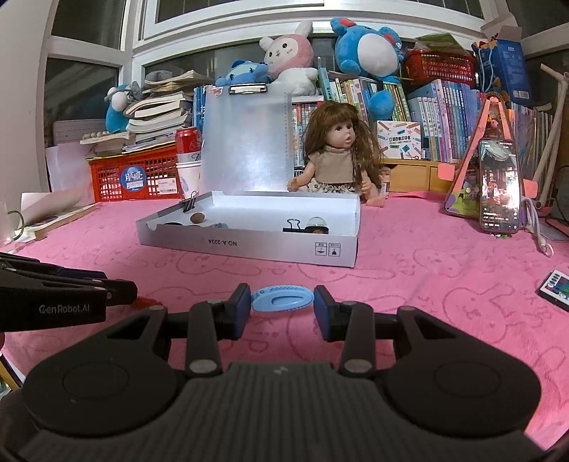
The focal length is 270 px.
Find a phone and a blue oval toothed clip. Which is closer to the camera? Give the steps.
Phone: at (500, 189), depth: about 32.9 cm
Blue oval toothed clip: at (275, 297), depth: about 15.0 cm
Comparison: 15.0 < 32.9
Answer: blue oval toothed clip
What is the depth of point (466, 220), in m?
0.41
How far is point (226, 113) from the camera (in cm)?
62.0
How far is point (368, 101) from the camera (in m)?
0.60
